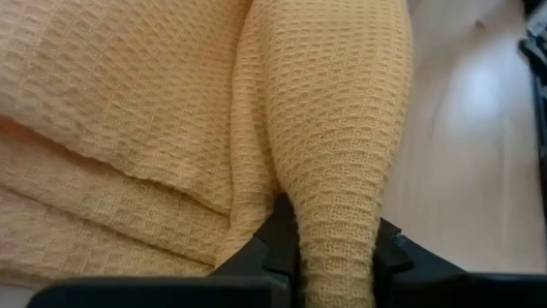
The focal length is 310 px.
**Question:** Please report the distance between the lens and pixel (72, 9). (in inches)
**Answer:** The camera is 4.2 in from pixel (72, 9).

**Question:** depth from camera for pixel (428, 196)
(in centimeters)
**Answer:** About 17.2 cm.

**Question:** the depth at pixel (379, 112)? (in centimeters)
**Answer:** Somewhere near 8.7 cm.

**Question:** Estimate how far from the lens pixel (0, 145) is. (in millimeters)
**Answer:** About 97 mm.

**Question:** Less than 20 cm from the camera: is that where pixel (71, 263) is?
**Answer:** Yes.

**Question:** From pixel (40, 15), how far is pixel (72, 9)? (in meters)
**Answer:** It comes to 0.009 m.

